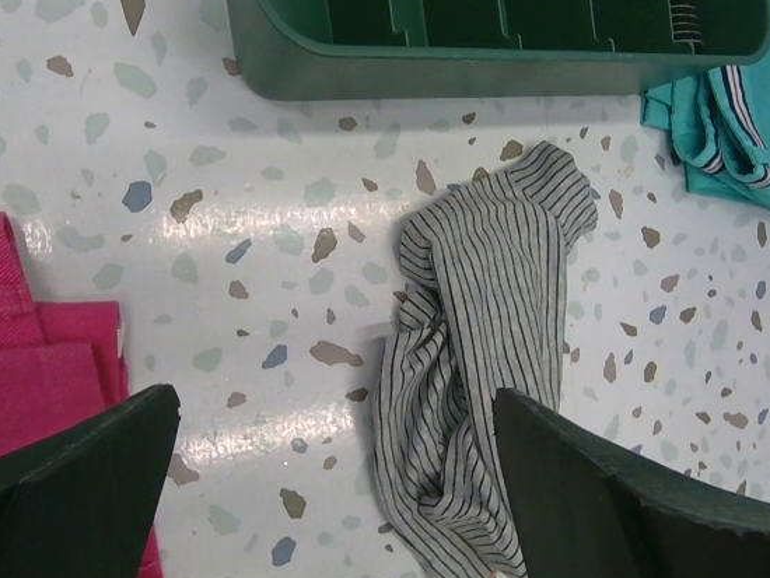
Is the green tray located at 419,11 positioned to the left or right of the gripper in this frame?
right

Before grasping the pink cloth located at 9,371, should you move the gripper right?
nope

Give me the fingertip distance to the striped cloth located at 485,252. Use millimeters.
179 mm

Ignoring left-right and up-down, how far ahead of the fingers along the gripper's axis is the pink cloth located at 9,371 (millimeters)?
45 mm

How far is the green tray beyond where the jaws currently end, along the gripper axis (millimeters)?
254 mm

